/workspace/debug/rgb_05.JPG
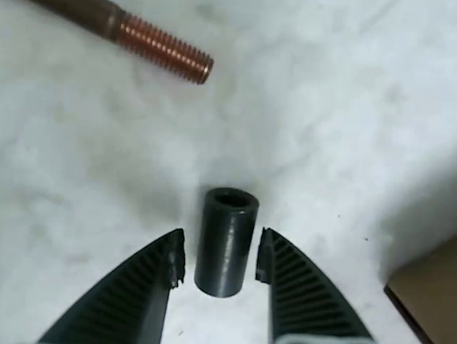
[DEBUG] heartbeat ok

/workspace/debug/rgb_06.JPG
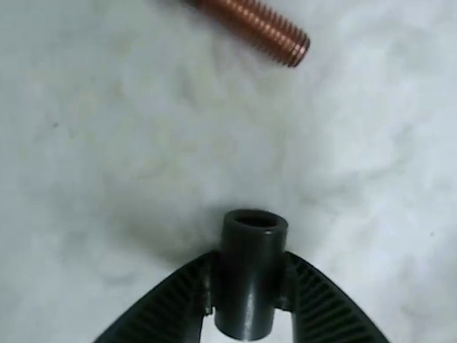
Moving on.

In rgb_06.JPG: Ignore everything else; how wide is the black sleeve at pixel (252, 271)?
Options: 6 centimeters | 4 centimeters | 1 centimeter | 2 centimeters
2 centimeters
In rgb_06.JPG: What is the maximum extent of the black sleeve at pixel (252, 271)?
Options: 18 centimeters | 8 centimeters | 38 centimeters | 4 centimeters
4 centimeters
